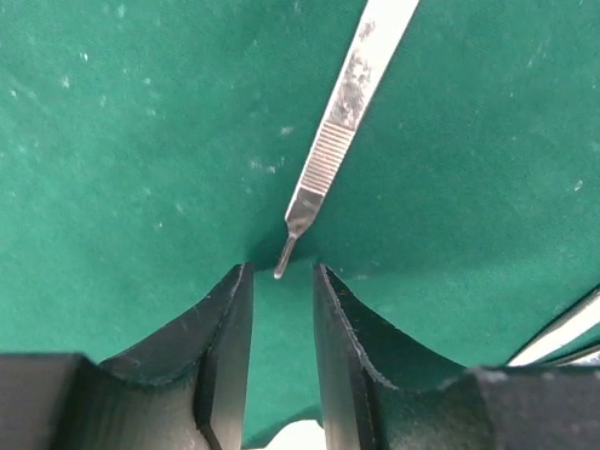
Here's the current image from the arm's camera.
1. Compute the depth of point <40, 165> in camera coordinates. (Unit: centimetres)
14.1 cm
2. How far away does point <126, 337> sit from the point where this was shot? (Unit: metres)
0.178 m
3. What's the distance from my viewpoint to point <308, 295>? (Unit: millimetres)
158 mm
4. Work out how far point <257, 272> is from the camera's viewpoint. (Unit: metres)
0.155 m
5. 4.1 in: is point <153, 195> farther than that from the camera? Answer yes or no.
yes
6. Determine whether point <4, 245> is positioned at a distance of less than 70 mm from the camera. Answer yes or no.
no
